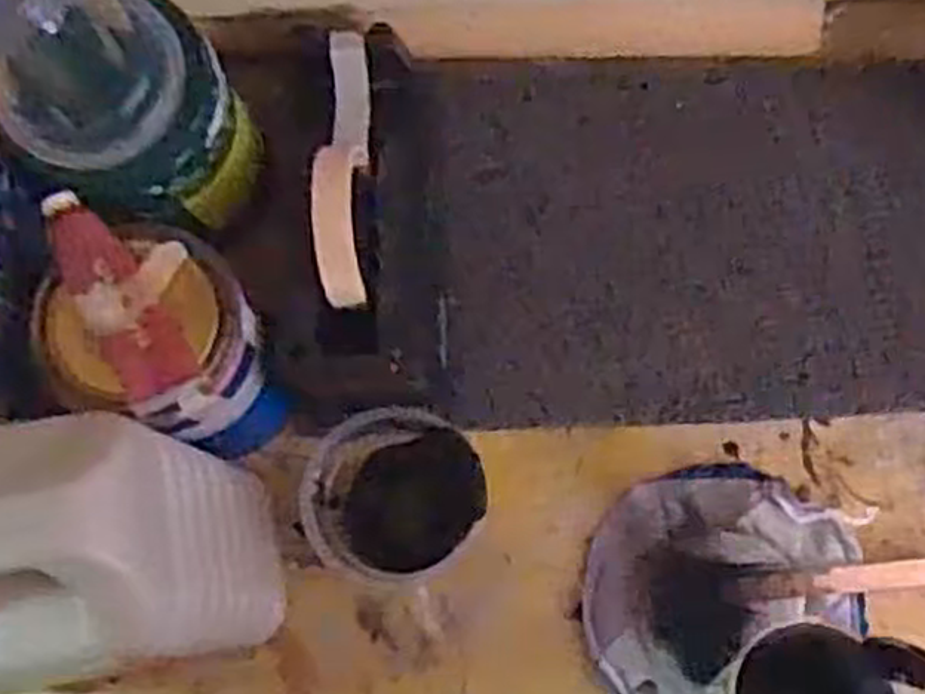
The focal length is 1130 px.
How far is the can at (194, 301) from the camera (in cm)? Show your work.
Opposite edges: (32, 343), (263, 343)
Actual size ~ 12.6 cm
Apparent size = 263 - 32 = 231 px
Distance = focal length * actual size / apparent size = 1130 * 12.6 / 231 = 61.6 cm
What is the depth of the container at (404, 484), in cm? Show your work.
Opposite edges: (296, 497), (488, 497)
Actual size ~ 10.6 cm
Apparent size = 488 - 296 = 192 px
Distance = focal length * actual size / apparent size = 1130 * 10.6 / 192 = 62.4 cm
